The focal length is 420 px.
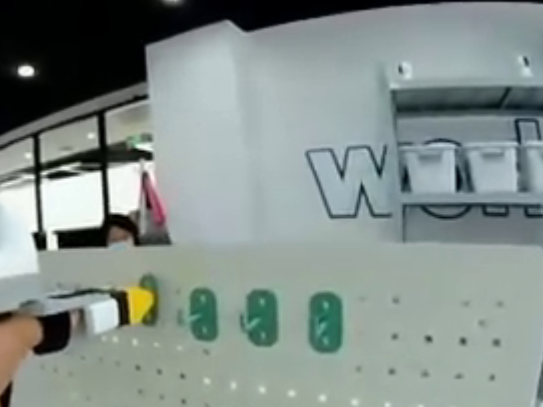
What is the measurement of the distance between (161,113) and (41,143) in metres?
2.34

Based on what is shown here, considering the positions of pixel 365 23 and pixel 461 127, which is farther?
pixel 365 23

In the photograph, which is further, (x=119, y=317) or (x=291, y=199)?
(x=291, y=199)

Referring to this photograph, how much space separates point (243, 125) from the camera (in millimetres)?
2771

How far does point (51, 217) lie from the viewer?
4236 millimetres

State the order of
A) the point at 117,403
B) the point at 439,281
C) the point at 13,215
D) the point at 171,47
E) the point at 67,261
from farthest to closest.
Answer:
1. the point at 171,47
2. the point at 67,261
3. the point at 117,403
4. the point at 439,281
5. the point at 13,215

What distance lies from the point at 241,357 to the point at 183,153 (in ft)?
8.69

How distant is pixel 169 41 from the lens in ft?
9.65

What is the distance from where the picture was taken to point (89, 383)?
388mm

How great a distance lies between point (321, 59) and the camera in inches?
110.62

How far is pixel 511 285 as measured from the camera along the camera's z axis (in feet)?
0.84

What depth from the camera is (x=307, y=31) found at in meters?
2.84

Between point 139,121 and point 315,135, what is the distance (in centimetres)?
190.1

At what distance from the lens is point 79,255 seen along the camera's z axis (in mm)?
392

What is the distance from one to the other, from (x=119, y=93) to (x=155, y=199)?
172.9cm

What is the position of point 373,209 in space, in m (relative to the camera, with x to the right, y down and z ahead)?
(0.659, 0.020, 2.674)

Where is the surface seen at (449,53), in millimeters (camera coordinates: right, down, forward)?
(1221, -1005, 2507)

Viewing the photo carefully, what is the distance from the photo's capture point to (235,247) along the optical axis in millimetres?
330

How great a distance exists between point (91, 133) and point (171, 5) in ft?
5.60

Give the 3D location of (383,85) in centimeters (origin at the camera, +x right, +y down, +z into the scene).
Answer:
(58.6, -59.8, 203.9)

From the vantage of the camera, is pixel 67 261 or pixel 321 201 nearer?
pixel 67 261

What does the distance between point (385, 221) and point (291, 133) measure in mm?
842

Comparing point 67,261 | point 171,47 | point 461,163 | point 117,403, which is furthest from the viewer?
point 171,47
